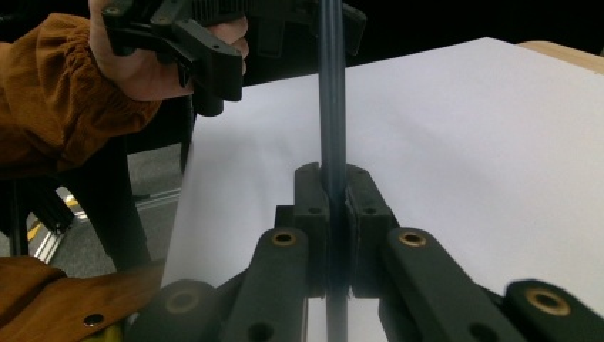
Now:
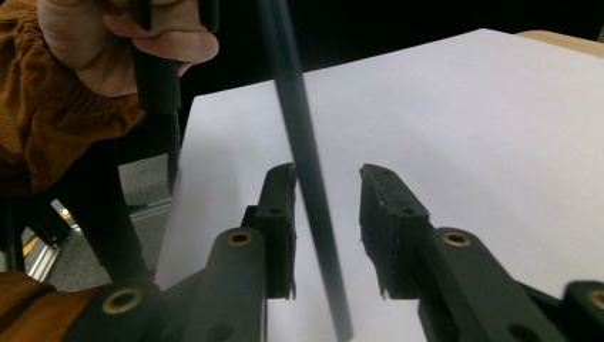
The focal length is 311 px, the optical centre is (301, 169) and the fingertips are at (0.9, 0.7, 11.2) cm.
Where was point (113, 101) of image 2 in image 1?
[140, 104]
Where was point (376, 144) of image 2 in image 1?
[378, 148]
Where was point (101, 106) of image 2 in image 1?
[131, 108]
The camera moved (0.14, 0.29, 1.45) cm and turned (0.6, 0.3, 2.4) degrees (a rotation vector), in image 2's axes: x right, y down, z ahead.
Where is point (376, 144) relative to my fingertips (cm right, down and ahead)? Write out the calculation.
Same point in image 1: (378, 148)
Lens distortion: small
With the camera's turn undone = (378, 148) rotated by (-0.6, -0.3, -2.4) degrees = (375, 148)
Disparity in y = 148 − 144 = 4 px, too small to triangulate
Depth by eye ≈ 30.0 cm
Right of the camera = (x − centre x) × depth / focal length = (376 − 301) × 30.0 / 311 = 7.2 cm
Down from the camera = (y − centre y) × depth / focal length = (144 − 169) × 30.0 / 311 = -2.4 cm
From the fingertips = (right, down, depth) − fingertips = (7.2, -2.4, 30.0) − (0.9, 0.7, 11.2) = (6.3, -3.1, 18.8) cm
Between the fingers? no
